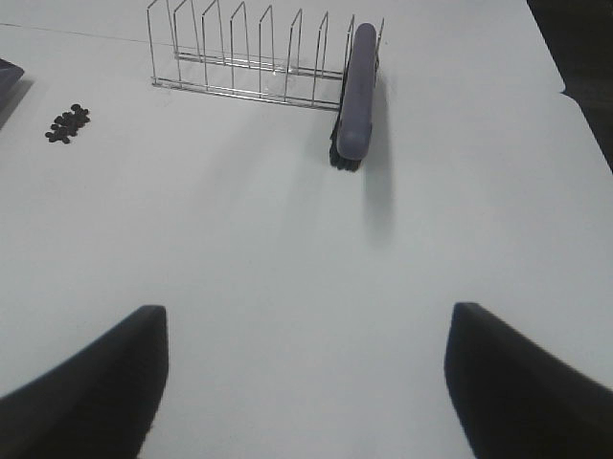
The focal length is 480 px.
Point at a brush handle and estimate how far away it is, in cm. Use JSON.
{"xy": [351, 139], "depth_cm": 40.5}
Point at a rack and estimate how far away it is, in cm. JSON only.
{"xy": [273, 78], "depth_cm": 70.8}
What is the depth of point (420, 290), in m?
0.453
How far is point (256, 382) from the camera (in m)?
0.381
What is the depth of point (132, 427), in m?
0.084
